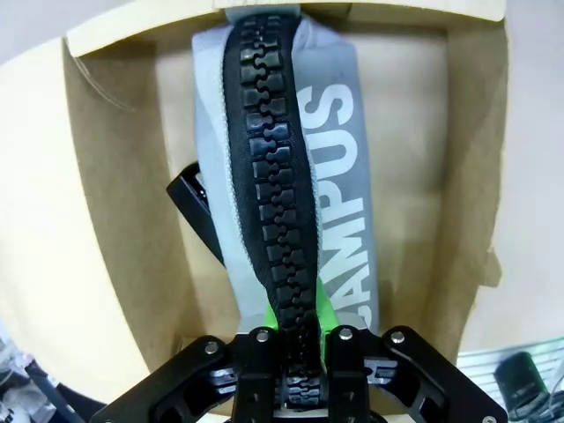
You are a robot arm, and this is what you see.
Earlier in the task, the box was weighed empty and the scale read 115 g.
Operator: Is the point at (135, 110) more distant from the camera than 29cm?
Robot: no
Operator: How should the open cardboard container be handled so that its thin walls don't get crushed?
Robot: Grip it gently, without squeezing
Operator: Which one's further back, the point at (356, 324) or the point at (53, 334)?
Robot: The point at (53, 334).
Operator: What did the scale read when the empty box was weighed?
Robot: The scale read 115 g.
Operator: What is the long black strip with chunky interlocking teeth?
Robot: A large zipper
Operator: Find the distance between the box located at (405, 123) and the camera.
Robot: It's about 17.5cm away.
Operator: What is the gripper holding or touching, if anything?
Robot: The gripper appears to be holding the near end of a grey pouch marked CAMPUS.
